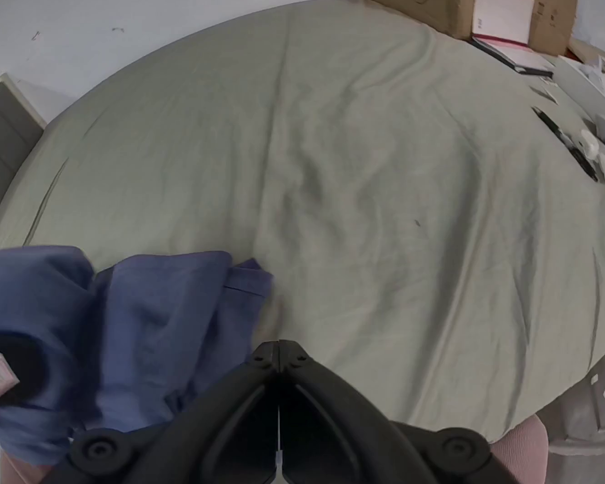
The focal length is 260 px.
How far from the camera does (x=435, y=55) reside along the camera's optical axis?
33.8cm

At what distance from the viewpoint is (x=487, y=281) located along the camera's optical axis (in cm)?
16.4

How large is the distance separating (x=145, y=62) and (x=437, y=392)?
41.37 inches

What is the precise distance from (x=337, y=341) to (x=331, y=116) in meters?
0.238

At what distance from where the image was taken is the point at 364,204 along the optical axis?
213 mm

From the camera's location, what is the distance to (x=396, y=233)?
196 millimetres

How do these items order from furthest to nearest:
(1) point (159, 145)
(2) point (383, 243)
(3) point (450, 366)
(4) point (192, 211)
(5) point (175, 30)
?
(5) point (175, 30)
(1) point (159, 145)
(4) point (192, 211)
(2) point (383, 243)
(3) point (450, 366)

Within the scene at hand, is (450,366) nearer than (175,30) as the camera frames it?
Yes

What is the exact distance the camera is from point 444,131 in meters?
0.243

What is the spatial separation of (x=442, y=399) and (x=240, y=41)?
731 mm

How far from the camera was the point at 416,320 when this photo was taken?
16.3 cm

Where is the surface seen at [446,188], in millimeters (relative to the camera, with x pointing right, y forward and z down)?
(131, 208, -47)

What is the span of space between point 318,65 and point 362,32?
202 millimetres

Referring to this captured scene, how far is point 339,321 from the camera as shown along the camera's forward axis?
171 millimetres

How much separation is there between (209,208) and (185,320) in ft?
0.404

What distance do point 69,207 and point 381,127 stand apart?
1.538ft

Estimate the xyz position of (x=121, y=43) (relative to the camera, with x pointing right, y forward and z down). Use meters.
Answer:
(-0.678, 0.626, -0.775)

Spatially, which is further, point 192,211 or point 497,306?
point 192,211

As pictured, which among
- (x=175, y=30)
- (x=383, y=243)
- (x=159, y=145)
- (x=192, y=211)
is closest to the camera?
(x=383, y=243)

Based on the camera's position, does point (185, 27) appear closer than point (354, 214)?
No

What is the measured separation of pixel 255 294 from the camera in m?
0.175

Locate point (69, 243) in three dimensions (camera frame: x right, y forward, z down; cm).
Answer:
(-32.2, 25.9, 0.4)

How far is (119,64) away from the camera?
693mm
